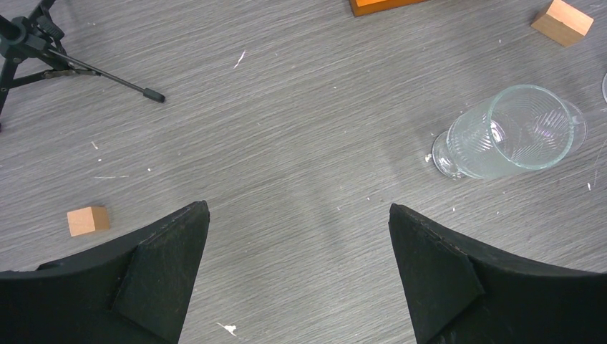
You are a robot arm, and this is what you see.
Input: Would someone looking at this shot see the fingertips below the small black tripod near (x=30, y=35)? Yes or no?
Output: Yes.
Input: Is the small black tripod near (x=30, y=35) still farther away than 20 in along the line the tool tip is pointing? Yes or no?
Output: No.
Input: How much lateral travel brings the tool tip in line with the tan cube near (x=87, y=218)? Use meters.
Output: left: 0.209
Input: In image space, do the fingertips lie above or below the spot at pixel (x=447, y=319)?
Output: Above.
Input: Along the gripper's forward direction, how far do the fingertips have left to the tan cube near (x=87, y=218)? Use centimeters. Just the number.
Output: 7.8
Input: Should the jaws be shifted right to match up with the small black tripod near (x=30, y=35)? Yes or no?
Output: No.
